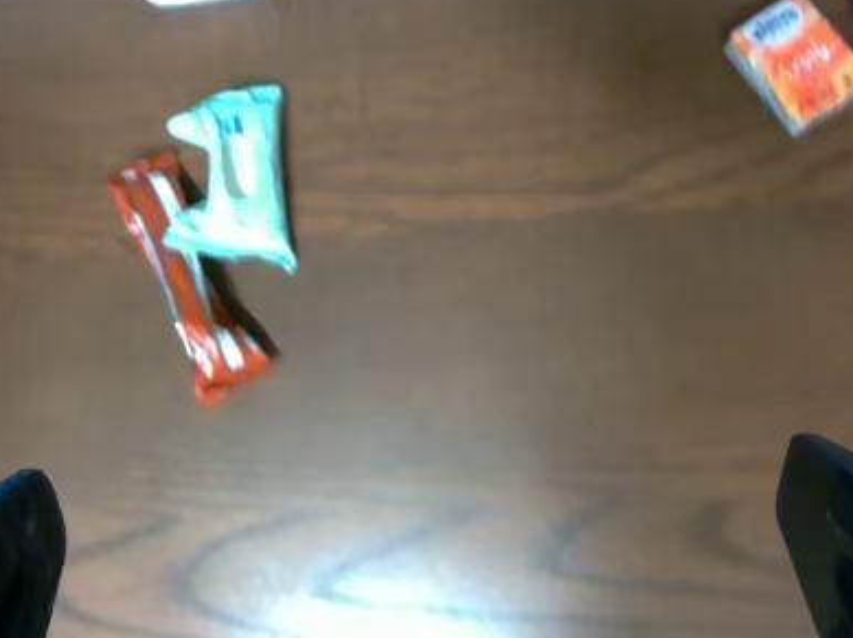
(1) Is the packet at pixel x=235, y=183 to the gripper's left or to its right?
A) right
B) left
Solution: B
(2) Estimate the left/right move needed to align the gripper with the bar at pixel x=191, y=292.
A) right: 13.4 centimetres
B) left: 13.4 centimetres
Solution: B
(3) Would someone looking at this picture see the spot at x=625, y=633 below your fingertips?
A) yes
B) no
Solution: A
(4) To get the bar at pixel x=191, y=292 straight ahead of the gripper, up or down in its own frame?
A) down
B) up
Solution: A
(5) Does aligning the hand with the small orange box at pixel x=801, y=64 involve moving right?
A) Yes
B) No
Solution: A
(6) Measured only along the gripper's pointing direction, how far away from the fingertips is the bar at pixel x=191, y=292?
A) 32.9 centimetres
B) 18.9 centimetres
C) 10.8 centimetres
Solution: A
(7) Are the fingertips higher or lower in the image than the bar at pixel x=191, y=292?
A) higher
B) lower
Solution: B
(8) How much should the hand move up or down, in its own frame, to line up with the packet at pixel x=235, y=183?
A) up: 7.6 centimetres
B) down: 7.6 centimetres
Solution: B
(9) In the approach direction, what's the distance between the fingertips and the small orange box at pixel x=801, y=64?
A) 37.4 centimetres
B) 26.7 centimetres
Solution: A
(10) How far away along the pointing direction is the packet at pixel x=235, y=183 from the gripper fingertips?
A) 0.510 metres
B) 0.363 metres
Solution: B
